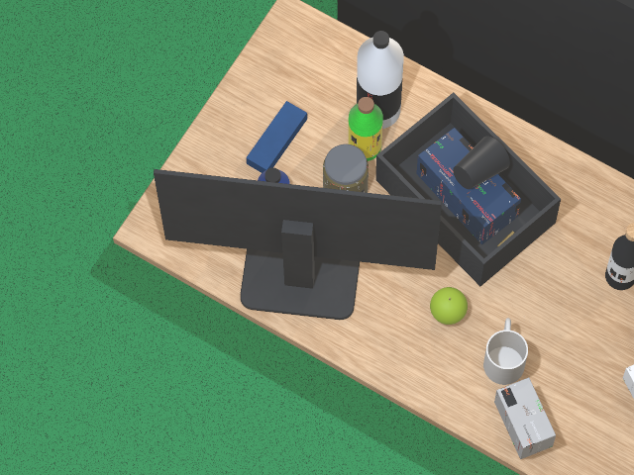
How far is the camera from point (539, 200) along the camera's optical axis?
179.87 inches

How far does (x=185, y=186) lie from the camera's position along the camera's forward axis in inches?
166.29

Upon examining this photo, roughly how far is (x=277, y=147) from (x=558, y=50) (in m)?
0.659

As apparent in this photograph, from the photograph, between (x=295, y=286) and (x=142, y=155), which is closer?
(x=295, y=286)

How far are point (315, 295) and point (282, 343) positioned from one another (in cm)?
84.8

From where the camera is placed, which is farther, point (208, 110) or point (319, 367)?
point (319, 367)

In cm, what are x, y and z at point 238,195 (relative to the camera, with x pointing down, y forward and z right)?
(-7.5, 423.2, -14.1)

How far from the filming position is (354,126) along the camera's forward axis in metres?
4.531

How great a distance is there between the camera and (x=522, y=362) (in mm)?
4400

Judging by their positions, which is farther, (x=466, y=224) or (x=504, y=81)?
(x=504, y=81)

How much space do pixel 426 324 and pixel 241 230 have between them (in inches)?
16.45

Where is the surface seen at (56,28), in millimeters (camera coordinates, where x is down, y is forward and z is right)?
(-502, 5680, -623)

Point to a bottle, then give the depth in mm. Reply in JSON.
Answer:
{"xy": [366, 128], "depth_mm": 4523}

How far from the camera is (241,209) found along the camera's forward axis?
4290mm

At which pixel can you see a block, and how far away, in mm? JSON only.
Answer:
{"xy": [276, 138], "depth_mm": 4642}

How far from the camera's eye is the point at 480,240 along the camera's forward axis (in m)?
4.572

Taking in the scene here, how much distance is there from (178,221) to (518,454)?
0.769 metres

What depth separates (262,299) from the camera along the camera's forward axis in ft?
14.888

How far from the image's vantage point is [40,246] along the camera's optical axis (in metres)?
5.468
